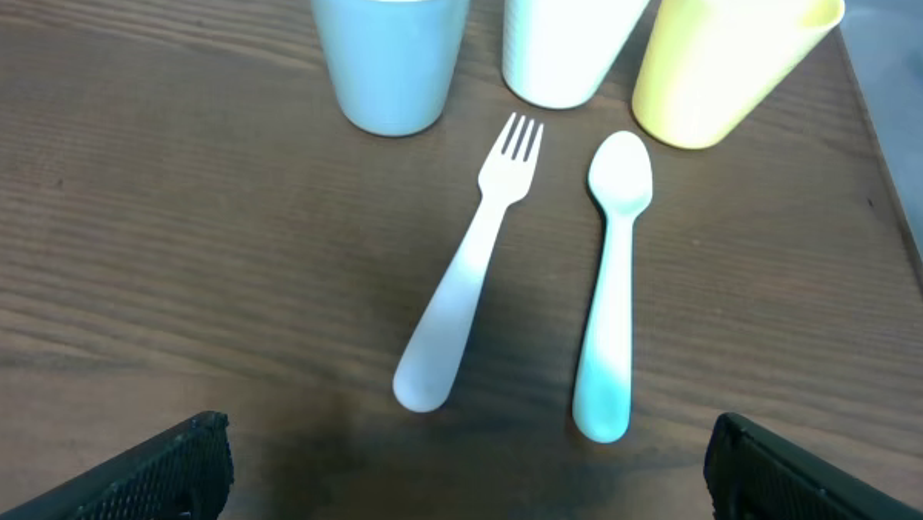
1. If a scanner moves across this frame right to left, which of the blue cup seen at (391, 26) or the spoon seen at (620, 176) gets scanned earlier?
The spoon
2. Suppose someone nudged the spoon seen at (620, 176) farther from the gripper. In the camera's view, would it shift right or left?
Right
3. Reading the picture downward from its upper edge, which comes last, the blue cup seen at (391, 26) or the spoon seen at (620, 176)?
The spoon
